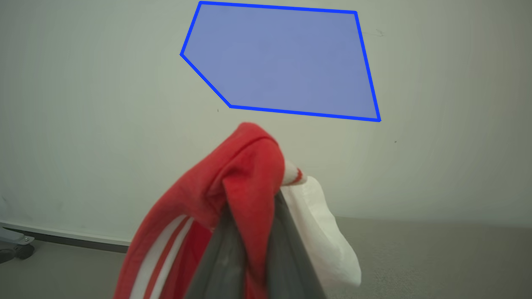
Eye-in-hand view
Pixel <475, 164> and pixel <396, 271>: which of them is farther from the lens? pixel <475, 164>
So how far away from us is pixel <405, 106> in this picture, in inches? 23.9
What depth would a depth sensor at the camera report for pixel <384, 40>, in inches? 22.3
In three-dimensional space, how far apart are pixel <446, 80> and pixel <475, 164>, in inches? 11.7
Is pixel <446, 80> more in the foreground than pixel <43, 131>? Yep.
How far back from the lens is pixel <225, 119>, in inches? 25.4
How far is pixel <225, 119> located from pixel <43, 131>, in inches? 25.4
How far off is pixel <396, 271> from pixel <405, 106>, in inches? 18.1
